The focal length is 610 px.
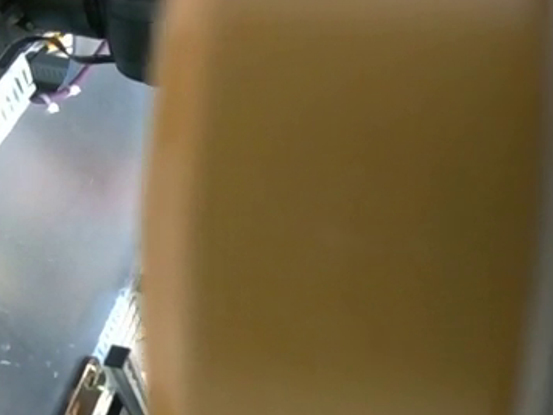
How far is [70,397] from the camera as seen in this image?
2.341ft

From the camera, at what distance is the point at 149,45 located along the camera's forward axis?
0.450 metres

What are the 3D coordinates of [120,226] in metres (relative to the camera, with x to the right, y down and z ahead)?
(-0.192, 0.024, 0.781)

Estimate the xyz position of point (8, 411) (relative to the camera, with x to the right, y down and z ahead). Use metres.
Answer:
(-0.250, 0.191, 0.587)

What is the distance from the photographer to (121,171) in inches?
29.84

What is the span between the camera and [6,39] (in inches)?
18.58

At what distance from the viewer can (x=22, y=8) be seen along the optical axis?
0.477m

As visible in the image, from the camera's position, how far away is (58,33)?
1.619 feet

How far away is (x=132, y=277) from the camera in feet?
2.812

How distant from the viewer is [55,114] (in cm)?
58.3

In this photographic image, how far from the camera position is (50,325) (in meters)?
0.645
